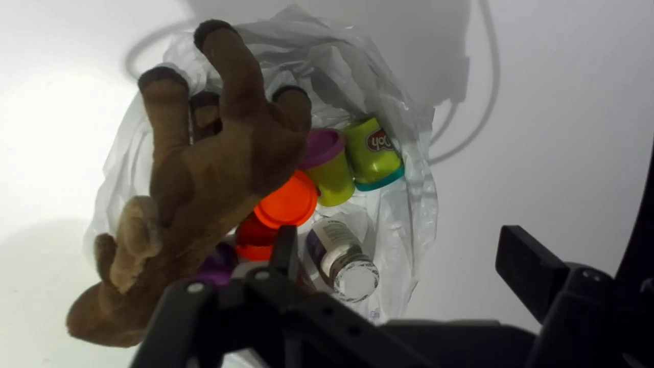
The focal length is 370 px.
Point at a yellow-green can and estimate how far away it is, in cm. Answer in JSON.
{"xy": [334, 181], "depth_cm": 31.2}
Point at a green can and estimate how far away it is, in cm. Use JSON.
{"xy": [372, 153], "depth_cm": 31.3}
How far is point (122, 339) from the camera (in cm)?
22.6
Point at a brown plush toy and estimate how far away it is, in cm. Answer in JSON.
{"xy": [219, 179], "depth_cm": 20.2}
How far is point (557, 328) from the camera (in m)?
0.085
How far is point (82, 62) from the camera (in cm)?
26.8
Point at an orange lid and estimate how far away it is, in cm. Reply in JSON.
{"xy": [286, 200], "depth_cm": 29.1}
